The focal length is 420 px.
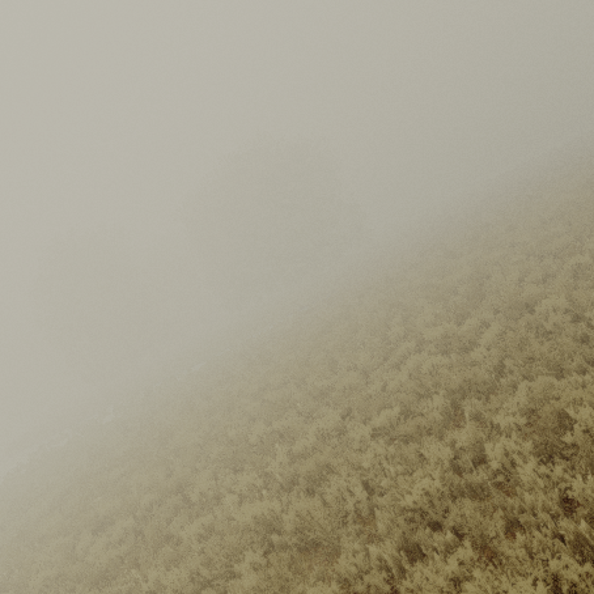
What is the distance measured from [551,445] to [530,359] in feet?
8.59

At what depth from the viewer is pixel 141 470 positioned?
13733mm

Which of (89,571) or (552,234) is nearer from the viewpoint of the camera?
(89,571)

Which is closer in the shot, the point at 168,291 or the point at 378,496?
the point at 378,496

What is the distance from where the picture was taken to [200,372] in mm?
27089

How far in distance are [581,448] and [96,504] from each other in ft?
40.4

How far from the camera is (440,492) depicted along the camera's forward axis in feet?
18.2

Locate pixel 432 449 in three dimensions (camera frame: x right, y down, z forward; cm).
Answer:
(201, 224, 640)

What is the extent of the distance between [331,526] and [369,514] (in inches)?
25.5

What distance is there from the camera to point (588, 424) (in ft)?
17.4

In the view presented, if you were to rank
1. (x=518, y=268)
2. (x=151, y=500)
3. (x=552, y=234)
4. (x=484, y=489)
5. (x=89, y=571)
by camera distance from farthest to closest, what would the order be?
(x=552, y=234), (x=518, y=268), (x=151, y=500), (x=89, y=571), (x=484, y=489)

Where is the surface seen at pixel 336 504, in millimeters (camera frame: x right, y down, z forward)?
(622, 3185, 6767)

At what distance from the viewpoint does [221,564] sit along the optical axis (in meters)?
6.62

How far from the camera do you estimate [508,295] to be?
1162cm

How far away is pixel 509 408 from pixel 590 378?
129cm

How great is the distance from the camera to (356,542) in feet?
20.0

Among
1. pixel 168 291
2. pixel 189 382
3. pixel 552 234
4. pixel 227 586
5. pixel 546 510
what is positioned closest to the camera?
pixel 546 510
